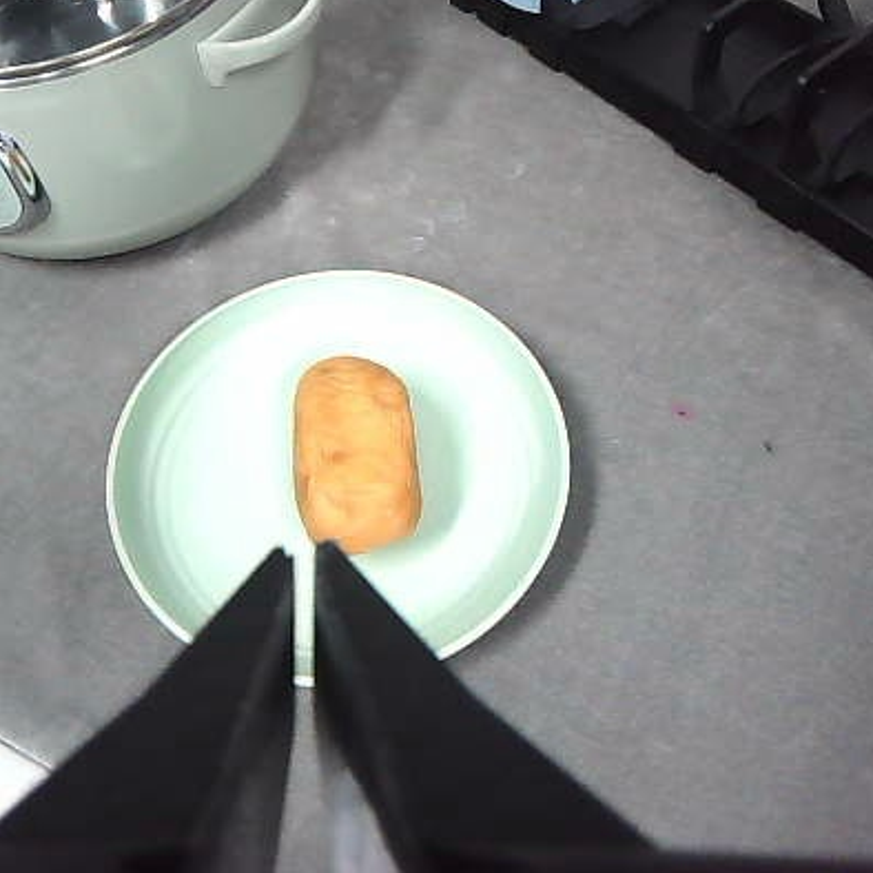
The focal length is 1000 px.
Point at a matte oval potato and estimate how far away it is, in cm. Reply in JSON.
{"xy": [357, 450], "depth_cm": 39.8}
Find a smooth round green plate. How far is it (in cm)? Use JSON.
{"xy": [191, 475], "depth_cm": 45.5}
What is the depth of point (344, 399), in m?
0.413
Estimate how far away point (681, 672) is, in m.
0.385
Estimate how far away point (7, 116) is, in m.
0.444
